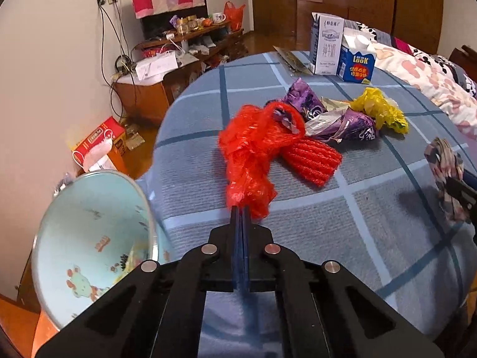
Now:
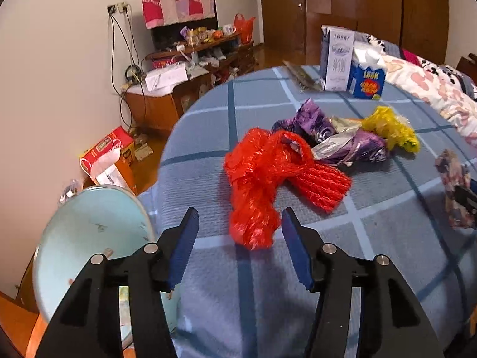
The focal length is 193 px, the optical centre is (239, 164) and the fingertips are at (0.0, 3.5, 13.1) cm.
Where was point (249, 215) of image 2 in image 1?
[245, 185]
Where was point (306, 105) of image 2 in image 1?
[296, 84]
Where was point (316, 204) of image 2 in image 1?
[308, 178]
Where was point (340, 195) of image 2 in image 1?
[331, 170]
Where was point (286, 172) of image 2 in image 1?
[280, 143]
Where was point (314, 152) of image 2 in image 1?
[305, 127]
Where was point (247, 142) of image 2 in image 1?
[241, 117]
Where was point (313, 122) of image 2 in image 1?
[303, 100]
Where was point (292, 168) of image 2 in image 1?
[286, 138]
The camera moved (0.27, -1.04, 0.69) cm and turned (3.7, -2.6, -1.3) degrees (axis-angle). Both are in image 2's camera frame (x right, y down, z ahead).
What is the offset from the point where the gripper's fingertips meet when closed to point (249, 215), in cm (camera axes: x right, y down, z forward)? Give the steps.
In image 1: (245, 185)
Lens distortion: too large to triangulate
Depth ≈ 12.9 cm
Right of the camera = (x − centre x) × depth / focal length = (249 − 239) × 12.9 / 193 = 0.7 cm
Down from the camera = (y − centre y) × depth / focal length = (215 − 164) × 12.9 / 193 = 3.4 cm
From the fingertips = (right, down, depth) − fingertips = (0.7, 3.4, 12.9) − (0.0, 3.5, 13.1) = (0.7, -0.1, -0.2) cm
Is that point where the fingertips would close? yes
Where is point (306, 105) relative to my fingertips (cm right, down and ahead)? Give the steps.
In image 1: (296, 84)
Lens distortion: small
Corrected for the turn = (296, 84) rotated by (-3.7, 2.6, 1.3) degrees = (306, 99)
Shift in y = 99 − 105 = -6 px, too small to triangulate
Depth ≈ 15.9 cm
Right of the camera ≈ 5.9 cm
Down from the camera ≈ -5.3 cm
From the fingertips = (right, down, depth) − fingertips = (5.9, -5.3, 15.9) − (0.0, 3.5, 13.1) = (5.9, -8.8, 2.8) cm
Is that point where the fingertips would close? no
